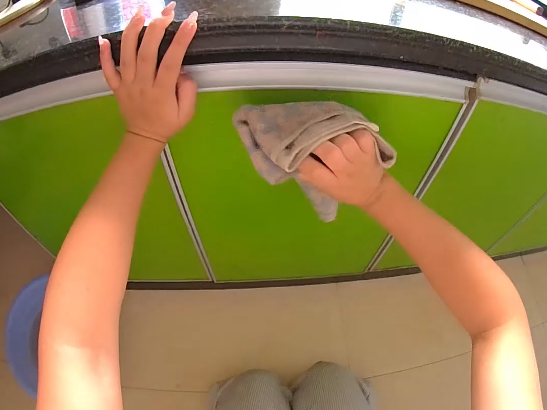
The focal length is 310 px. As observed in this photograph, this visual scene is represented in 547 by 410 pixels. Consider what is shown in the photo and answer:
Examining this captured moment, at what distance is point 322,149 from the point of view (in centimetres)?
28.2

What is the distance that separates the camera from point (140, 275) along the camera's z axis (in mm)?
1095

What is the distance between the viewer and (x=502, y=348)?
0.217m

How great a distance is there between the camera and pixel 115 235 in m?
0.252

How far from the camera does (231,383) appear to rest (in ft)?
2.058

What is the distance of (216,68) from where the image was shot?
1.046 feet

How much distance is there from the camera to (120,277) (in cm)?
25.1

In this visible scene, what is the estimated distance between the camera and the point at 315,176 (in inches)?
11.72

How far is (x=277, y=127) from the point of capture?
29.3cm
